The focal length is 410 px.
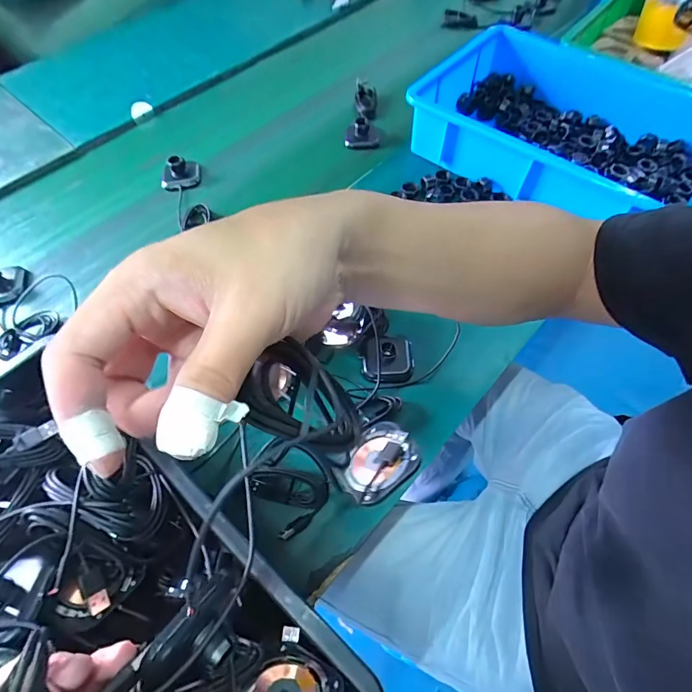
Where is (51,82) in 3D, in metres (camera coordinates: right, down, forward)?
(-0.548, -0.490, 0.767)

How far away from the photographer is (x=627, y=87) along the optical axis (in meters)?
0.728

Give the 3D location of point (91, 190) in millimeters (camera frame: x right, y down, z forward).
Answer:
(-401, -244, 649)

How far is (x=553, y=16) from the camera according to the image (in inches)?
36.69

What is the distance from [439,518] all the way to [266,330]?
490mm

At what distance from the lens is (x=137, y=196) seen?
639mm

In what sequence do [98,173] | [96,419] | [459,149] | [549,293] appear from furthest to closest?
[98,173]
[459,149]
[549,293]
[96,419]

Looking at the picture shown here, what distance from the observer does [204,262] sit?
0.147 m

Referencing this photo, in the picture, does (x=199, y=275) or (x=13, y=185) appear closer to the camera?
(x=199, y=275)

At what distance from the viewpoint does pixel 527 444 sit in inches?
21.97

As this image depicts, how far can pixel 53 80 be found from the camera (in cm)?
76.5

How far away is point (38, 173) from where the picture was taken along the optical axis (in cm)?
65.9

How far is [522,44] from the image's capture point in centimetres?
68.2

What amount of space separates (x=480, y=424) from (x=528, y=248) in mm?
442

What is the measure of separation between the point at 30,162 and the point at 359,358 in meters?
0.641

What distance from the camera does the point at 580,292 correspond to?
0.288 m

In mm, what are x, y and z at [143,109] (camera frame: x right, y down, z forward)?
(-357, -417, 728)

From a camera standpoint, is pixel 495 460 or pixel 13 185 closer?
pixel 495 460

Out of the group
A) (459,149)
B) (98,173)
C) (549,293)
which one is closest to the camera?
(549,293)

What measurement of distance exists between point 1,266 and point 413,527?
0.658 metres

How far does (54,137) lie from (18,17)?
99.8cm

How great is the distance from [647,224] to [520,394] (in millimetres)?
430

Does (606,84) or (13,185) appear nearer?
(13,185)
